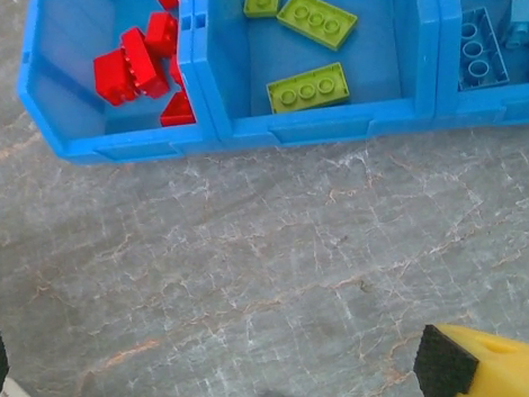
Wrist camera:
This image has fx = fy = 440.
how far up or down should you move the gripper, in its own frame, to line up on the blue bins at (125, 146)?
Down 6.5 centimeters.

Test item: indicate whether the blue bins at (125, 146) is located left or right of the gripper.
Left.

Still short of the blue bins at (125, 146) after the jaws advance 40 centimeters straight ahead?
no

